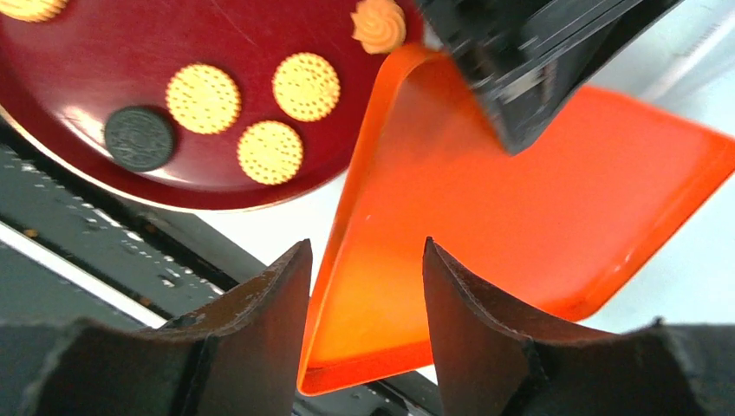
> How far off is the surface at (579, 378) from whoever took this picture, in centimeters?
roughly 4.6 cm
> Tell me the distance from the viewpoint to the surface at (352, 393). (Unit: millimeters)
roughly 361 mm
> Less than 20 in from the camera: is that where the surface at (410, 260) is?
yes
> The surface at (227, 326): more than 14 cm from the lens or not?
no
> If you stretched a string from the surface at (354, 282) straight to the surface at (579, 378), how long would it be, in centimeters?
roughly 16.3 cm
